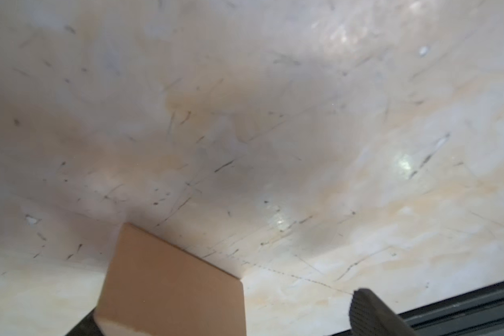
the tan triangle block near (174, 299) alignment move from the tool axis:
21 millimetres left and 9 millimetres up
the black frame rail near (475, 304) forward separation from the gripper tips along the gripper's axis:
34 millimetres
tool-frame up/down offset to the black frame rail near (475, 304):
47 millimetres down
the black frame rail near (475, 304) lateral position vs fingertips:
131 millimetres right
